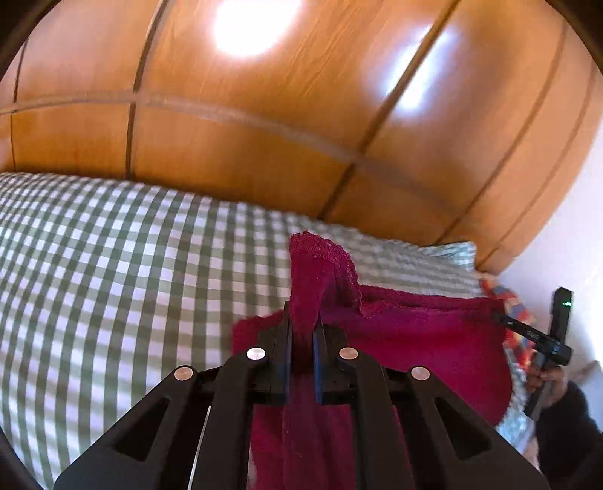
### Work out which of the green-and-white checked bed at [113, 287] and the glossy wooden panelled headboard at [264, 132] is closer to the camera.
The green-and-white checked bed.

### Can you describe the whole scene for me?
A dark red cloth is held up by a black gripper in front of a bed with a green-and-white checked cover. Behind the bed is a glossy wooden headboard with bright reflections. At the right, a person's hand holds another black device near the far end of the cloth.

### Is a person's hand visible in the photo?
Yes, on the right side.

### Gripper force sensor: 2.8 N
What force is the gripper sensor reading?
The gripper force sensor reads 2.8 N.

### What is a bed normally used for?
Sleeping or resting on.

